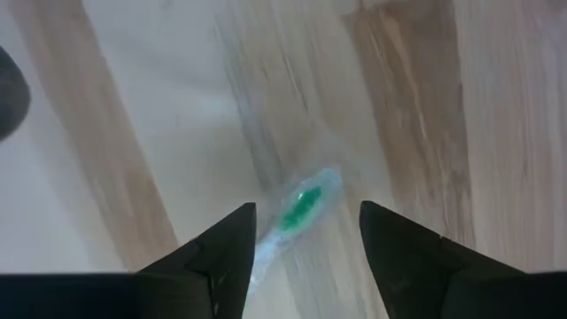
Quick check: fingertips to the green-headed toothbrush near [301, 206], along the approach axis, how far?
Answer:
1.3 cm ahead.
